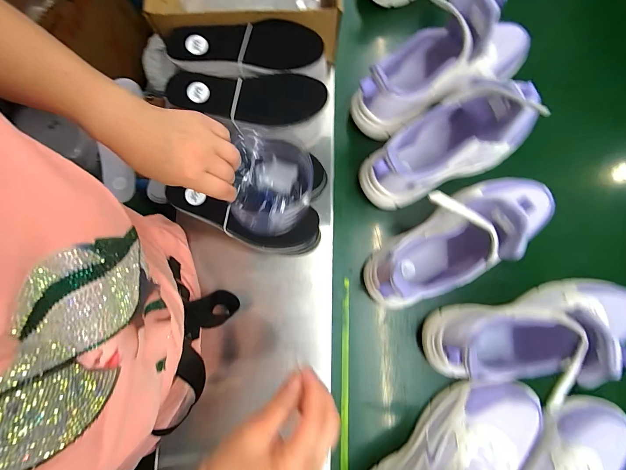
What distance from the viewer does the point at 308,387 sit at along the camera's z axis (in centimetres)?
23.3

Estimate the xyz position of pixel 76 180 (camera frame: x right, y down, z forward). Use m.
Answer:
(-0.149, -0.034, 0.197)

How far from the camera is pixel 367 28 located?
642 mm

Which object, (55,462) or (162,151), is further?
(162,151)

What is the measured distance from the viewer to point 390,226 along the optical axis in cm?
49.8

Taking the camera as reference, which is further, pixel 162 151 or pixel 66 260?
pixel 162 151

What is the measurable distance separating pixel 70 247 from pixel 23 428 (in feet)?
0.295

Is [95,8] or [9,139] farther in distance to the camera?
[95,8]

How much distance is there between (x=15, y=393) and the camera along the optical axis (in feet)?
0.478

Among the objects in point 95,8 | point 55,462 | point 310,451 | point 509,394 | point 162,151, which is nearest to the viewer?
point 55,462

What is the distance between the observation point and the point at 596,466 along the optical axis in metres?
0.381

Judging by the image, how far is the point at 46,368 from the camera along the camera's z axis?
162 millimetres

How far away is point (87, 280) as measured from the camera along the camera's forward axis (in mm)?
187

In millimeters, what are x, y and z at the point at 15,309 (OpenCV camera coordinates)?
(-147, 37, 155)

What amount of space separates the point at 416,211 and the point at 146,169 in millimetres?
367

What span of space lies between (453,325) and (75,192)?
43.7 cm

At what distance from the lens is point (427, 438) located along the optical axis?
16.13 inches

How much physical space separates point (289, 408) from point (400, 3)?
2.089 ft

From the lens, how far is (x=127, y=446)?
227 mm

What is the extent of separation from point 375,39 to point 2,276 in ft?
2.368

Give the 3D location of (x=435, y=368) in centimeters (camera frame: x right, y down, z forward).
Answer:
(17.7, 19.3, 45.3)

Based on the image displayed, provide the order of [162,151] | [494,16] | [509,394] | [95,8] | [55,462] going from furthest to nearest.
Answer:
[95,8]
[509,394]
[494,16]
[162,151]
[55,462]

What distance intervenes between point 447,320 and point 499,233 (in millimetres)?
141
